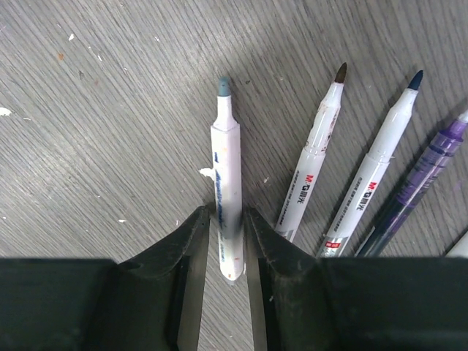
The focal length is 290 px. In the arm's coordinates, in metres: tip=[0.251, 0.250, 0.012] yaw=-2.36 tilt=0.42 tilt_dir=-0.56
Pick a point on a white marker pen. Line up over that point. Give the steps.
White marker pen: pixel (224, 128)
Where the gripper would land: (225, 213)
Offset right in the picture ≈ 0.002 m
Offset up in the picture ≈ 0.049 m
Picture right, in the arm's axes = (cos(yaw), sin(yaw)) = (cos(-2.36), sin(-2.36)) = (-0.710, -0.704)
Picture up, in the arm's axes = (-sin(yaw), cos(yaw)) = (0.704, -0.710)
Move = offset right × picture right + offset up × picture up = 0.002 × (-0.710, -0.704) + 0.049 × (0.704, -0.710) = (0.033, -0.036) m
Goal = tip + move = (0.251, 0.250) + (0.033, -0.036) = (0.284, 0.214) m
Distance to move = √(0.033² + (-0.036)²) = 0.049 m
Lined up before moving (within 0.02 m)? 0.049 ≥ 0.02, so no
